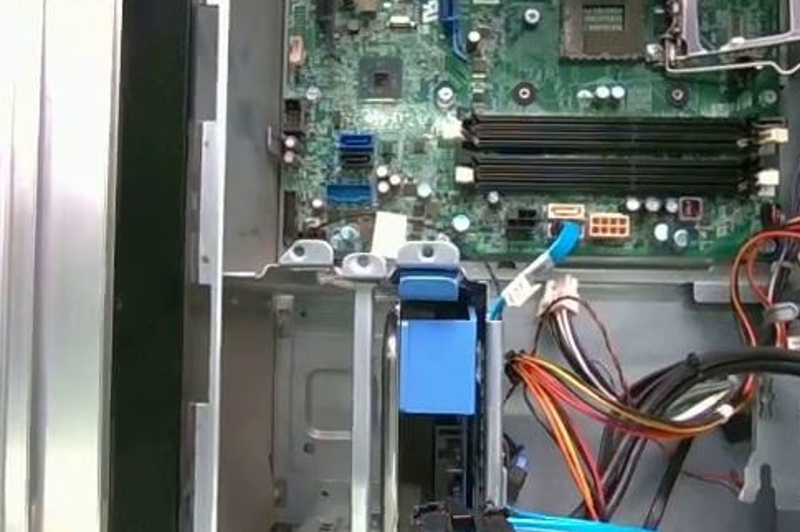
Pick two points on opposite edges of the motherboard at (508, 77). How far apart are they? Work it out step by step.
Real size: about 24.7 cm
Endpoints: (287, 75), (781, 81)
Apparent size = sqrt((781 - 287)^2 + (81 - 75)^2) = 494 px
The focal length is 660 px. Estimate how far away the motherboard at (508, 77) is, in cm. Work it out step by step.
Depth = focal length * real size / apparent size = 660 * 24.7 / 494 = 33.0 cm
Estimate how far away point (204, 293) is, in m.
0.179
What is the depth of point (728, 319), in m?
0.331
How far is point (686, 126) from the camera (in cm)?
31.8
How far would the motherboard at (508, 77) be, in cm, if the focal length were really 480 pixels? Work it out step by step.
Depth = focal length * real size / apparent size = 480 * 24.7 / 494 = 24.0 cm
